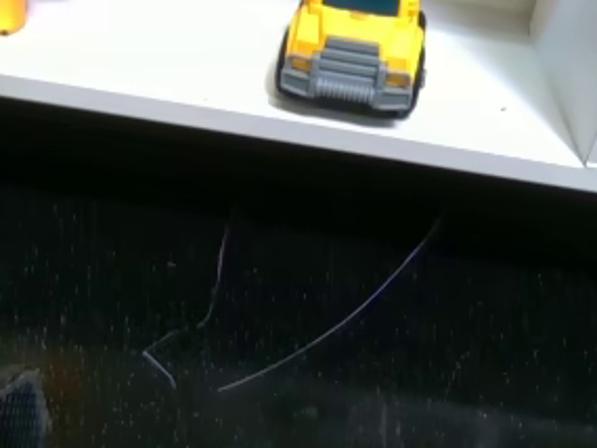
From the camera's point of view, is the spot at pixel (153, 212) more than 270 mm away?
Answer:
yes
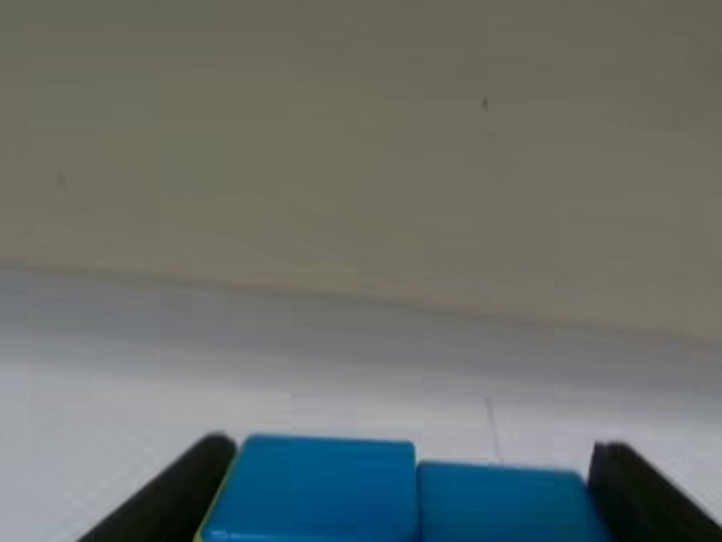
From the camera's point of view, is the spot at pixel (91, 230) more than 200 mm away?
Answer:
yes
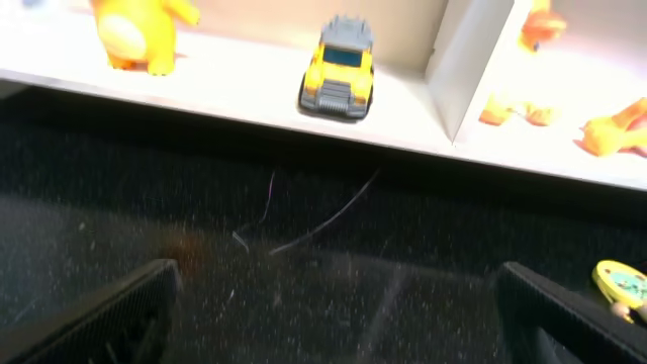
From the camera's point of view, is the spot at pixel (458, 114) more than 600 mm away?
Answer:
no
